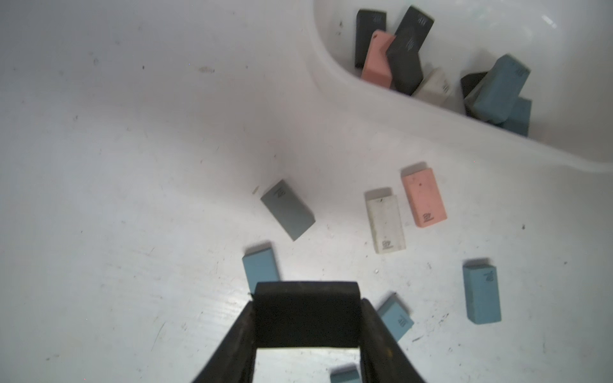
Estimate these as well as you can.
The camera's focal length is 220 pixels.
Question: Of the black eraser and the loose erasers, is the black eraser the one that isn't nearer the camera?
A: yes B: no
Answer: B: no

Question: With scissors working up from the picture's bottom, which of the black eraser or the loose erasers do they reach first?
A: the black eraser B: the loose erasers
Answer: A: the black eraser

